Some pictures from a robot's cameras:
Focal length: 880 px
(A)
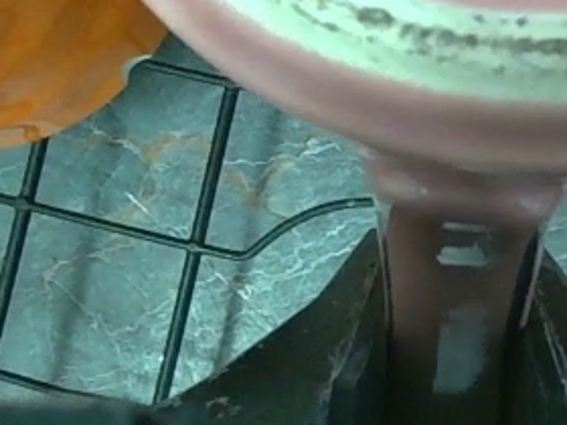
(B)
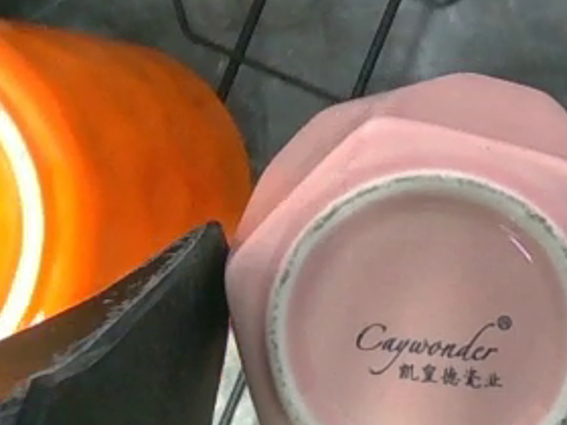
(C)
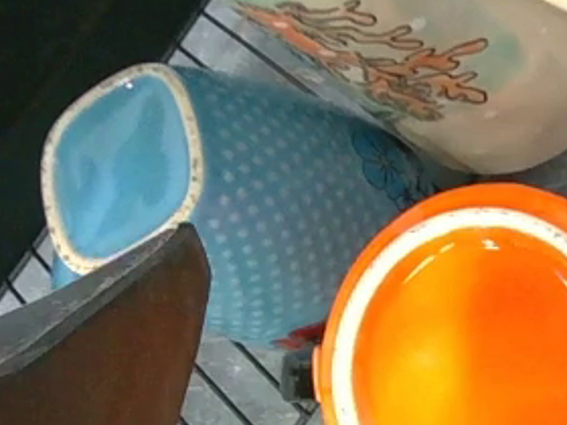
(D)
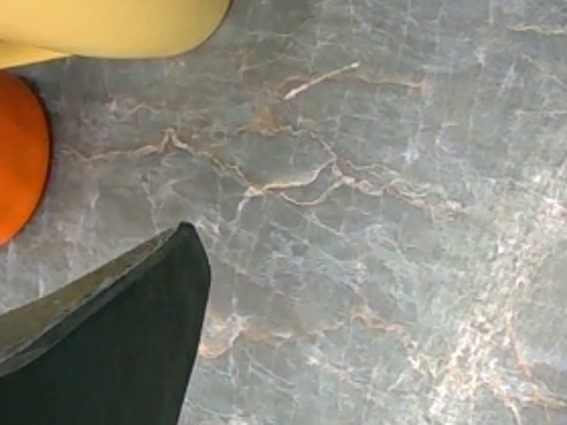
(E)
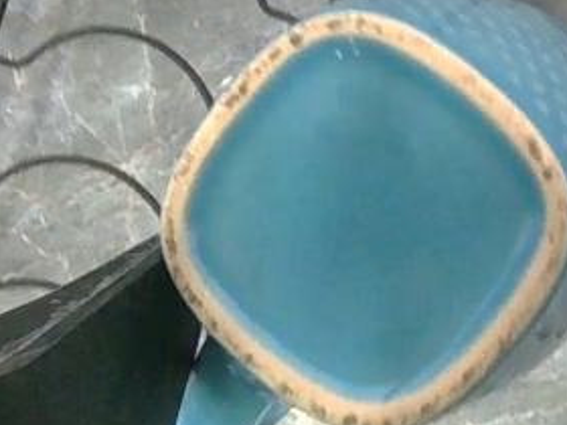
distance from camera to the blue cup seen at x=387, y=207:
5 inches
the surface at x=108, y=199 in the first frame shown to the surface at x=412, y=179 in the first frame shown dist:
6 inches
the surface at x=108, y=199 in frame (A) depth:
9 inches
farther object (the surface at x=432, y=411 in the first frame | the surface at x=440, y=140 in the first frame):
the surface at x=432, y=411 in the first frame
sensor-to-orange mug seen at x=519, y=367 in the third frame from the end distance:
7 inches
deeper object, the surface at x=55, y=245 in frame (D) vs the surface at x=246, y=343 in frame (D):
the surface at x=55, y=245 in frame (D)
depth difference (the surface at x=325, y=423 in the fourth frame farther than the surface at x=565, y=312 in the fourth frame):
2 inches
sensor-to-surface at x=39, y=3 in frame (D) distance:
11 inches
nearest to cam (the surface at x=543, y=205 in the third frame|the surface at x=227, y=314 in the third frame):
the surface at x=543, y=205 in the third frame
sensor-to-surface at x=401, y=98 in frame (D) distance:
12 inches
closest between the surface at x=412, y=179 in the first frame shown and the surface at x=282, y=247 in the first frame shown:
the surface at x=412, y=179 in the first frame shown
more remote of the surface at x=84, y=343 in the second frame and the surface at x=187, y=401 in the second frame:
the surface at x=187, y=401 in the second frame
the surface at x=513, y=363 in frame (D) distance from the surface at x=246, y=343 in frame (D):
4 inches
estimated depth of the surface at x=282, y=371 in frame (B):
5 inches
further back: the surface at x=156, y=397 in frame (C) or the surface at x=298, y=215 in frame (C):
the surface at x=298, y=215 in frame (C)
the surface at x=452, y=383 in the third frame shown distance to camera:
8 inches
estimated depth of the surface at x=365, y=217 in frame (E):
5 inches
